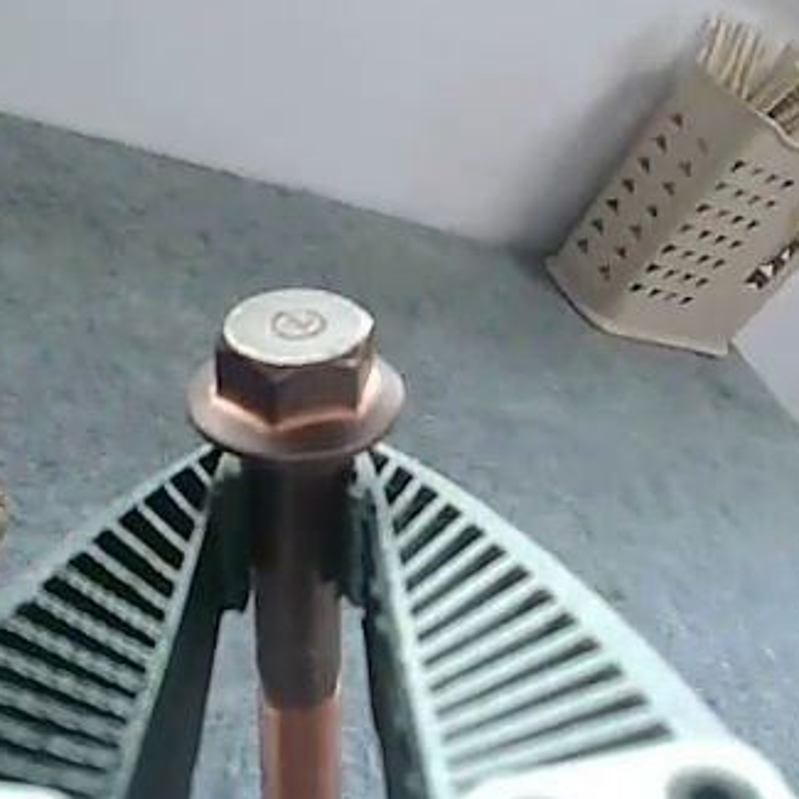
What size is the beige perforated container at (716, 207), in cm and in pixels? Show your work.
Actual span ≈ 15.6 cm
Opposite edges: (630, 334), (778, 129)
Apparent span = √((778 - 630)² + (334 - 129)²) = 253 px
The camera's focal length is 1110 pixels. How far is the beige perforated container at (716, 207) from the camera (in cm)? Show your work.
Distance from the camera = focal length × actual span / apparent span = 1110 × 15.6 / 253 = 68.4 cm
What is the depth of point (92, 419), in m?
0.38
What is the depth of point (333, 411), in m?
0.11
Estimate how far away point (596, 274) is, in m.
0.71
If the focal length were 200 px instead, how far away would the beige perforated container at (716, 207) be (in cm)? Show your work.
Distance from the camera = focal length × actual span / apparent span = 200 × 15.6 / 253 = 12.3 cm
